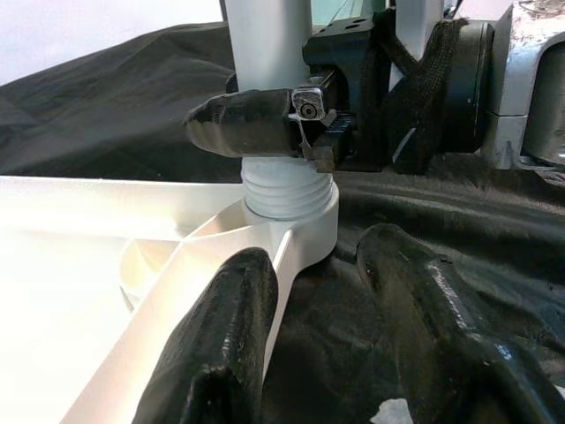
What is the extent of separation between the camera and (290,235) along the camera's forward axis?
0.171m

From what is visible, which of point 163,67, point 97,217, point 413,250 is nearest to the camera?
point 413,250

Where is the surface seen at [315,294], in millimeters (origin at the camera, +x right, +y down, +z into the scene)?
(14, 42, 177)

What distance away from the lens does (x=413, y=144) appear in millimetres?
118

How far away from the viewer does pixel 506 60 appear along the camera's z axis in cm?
10.4

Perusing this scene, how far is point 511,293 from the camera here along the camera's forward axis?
167mm

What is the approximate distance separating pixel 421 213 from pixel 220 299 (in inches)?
6.78

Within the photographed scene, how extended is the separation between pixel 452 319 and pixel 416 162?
0.071 meters

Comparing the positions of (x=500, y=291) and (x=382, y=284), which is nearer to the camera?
(x=382, y=284)

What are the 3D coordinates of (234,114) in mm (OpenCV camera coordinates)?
(-20, -37, 137)

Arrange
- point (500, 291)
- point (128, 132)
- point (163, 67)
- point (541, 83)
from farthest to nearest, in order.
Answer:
point (163, 67)
point (128, 132)
point (500, 291)
point (541, 83)

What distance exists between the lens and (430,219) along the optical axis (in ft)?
0.688

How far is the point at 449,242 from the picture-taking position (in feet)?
0.641

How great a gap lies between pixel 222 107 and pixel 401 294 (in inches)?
3.97

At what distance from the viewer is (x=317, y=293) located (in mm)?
178

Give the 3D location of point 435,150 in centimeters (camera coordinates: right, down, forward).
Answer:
(5.1, -2.0, 12.2)

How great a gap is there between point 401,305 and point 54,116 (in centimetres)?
40.4

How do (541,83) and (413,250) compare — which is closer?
(413,250)

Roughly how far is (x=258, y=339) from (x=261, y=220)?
115 millimetres

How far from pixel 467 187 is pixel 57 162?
314mm

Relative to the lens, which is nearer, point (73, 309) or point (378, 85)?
point (378, 85)

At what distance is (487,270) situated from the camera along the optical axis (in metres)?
0.178

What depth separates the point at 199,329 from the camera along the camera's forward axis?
2.51 inches
